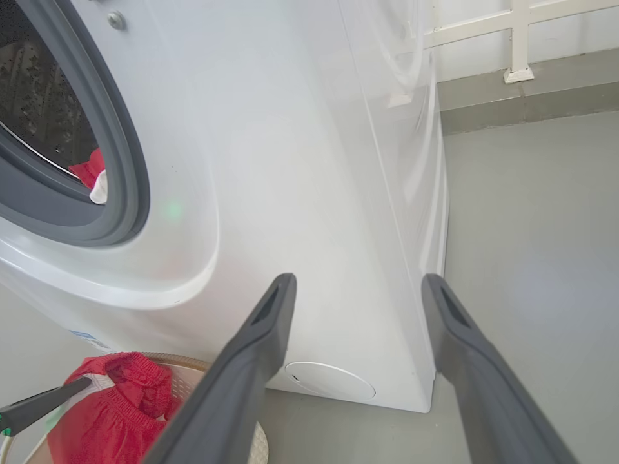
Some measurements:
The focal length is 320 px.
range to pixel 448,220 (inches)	24
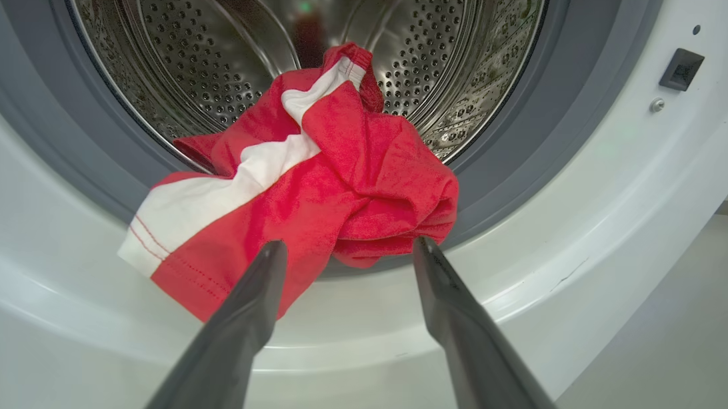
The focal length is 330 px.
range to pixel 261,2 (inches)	16
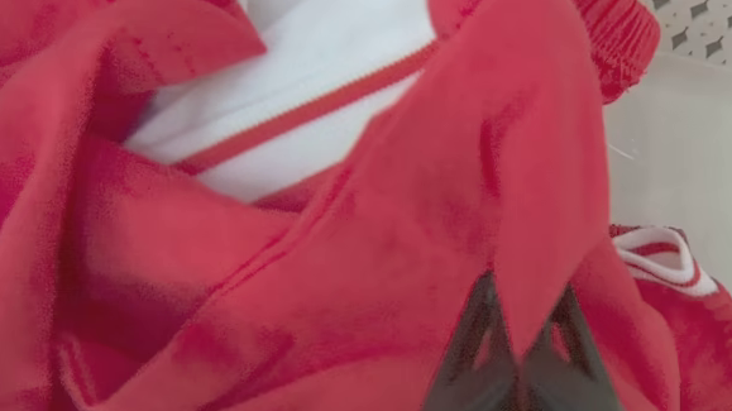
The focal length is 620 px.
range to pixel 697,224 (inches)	7
